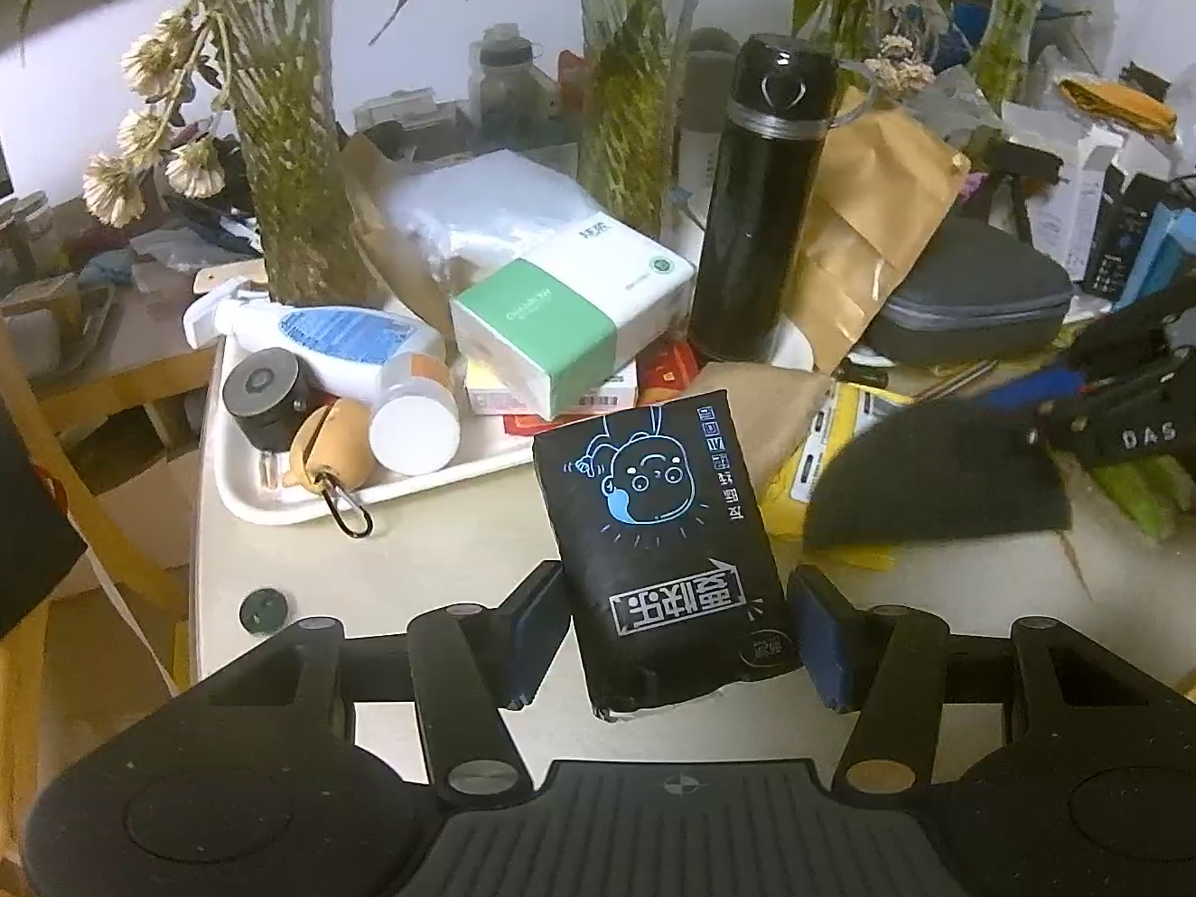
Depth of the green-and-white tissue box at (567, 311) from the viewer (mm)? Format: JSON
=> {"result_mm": 383}
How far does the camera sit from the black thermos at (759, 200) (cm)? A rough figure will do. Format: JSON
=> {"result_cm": 39}
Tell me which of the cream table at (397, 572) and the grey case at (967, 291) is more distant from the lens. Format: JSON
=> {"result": "grey case"}
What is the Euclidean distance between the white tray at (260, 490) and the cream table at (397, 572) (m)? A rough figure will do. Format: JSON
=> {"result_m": 0.11}
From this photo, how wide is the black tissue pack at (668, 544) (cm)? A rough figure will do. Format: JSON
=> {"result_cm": 5}
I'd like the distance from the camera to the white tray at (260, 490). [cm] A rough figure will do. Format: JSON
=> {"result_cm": 36}
